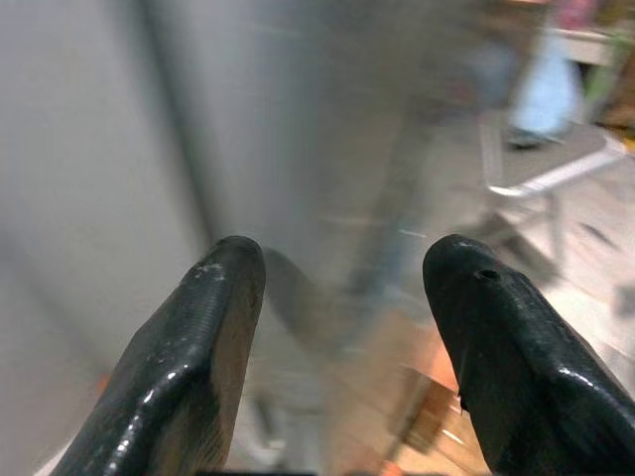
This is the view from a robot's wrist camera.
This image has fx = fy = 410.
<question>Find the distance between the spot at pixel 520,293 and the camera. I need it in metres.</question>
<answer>0.068 m</answer>
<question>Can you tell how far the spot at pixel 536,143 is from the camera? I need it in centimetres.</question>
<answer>83.4 cm</answer>
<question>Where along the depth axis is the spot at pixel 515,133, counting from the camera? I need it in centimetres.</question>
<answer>81.4 cm</answer>
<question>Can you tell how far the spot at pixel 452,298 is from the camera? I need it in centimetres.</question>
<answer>8.3 cm</answer>
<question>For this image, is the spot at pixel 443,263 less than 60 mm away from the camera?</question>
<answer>No</answer>
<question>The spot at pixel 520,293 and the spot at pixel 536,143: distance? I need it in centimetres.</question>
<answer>90.1 cm</answer>
